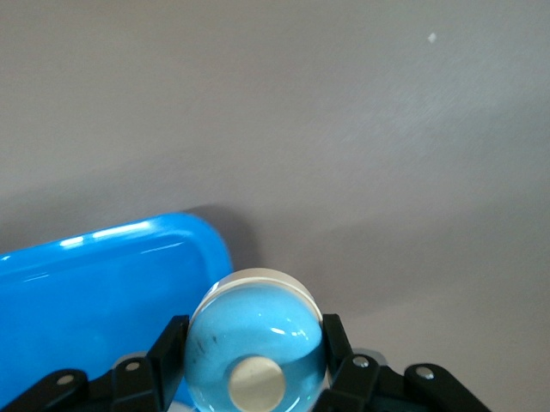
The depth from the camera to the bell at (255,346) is 11.9 centimetres.
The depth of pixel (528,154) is 23.3 centimetres.
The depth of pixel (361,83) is 23.5 centimetres.
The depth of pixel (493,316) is 24.3 centimetres.
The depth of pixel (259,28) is 23.6 centimetres.
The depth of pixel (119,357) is 25.4 centimetres.
